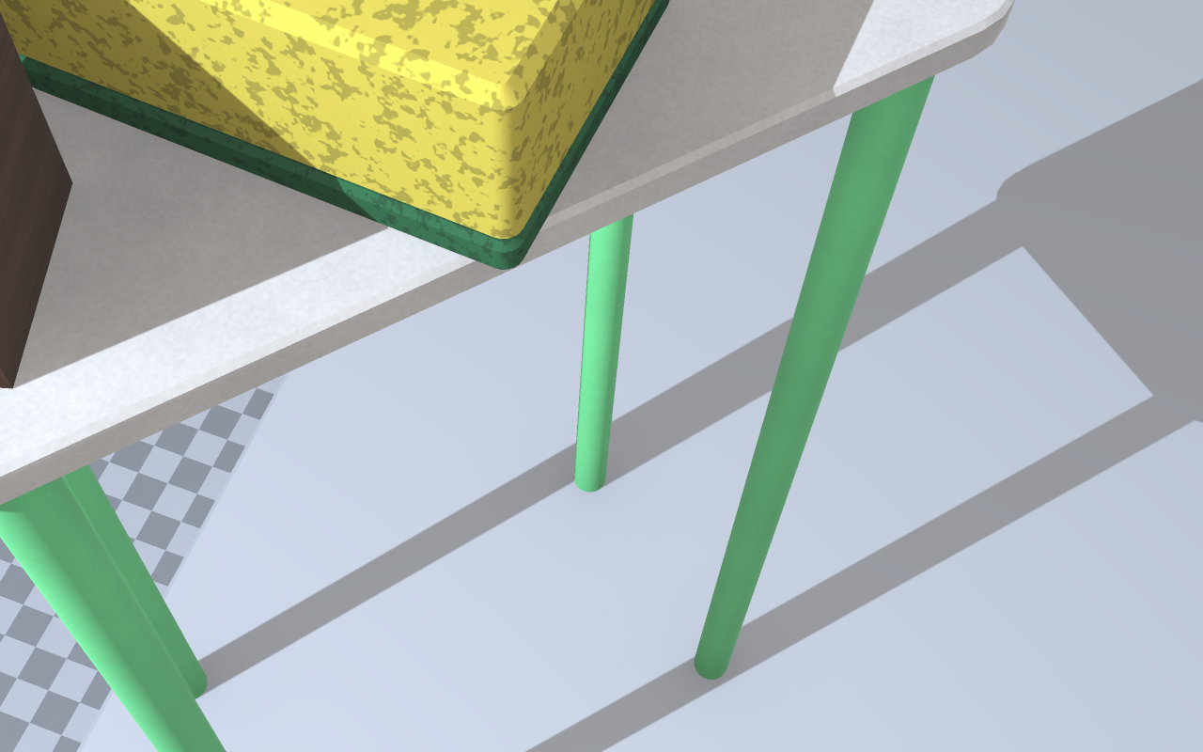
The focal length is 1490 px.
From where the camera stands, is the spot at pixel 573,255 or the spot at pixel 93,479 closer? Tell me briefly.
The spot at pixel 93,479, it seems.
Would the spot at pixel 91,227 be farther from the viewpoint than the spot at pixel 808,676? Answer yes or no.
no
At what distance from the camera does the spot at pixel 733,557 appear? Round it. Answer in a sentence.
The camera is 41cm from the spot at pixel 733,557.
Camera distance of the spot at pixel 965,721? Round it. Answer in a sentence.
The spot at pixel 965,721 sits about 48cm away.
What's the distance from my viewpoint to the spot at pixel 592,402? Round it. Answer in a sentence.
It's about 46cm away.
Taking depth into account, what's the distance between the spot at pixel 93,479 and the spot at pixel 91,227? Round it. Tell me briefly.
~17cm
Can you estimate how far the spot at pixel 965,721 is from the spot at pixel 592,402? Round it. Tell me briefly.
Roughly 16cm in a straight line.
